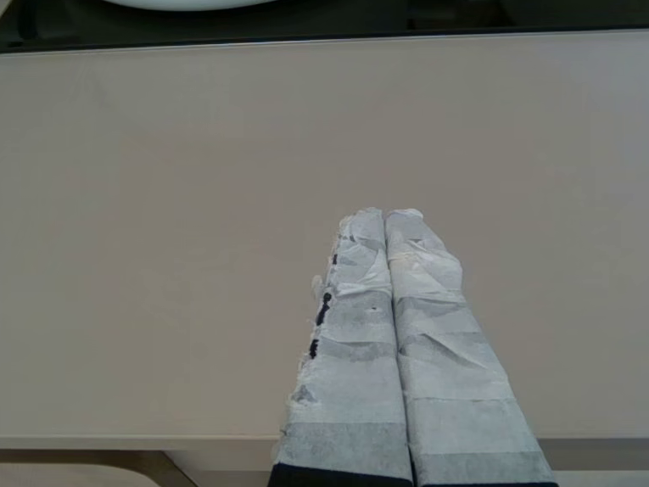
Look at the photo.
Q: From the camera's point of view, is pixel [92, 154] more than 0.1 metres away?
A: Yes.
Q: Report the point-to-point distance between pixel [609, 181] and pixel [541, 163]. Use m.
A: 0.037 metres.
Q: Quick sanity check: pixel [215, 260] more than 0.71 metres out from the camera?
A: No.
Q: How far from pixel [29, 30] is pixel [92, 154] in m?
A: 0.154 metres.
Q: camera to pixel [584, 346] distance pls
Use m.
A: 0.243 metres.
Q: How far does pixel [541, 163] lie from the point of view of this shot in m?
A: 0.310 metres.
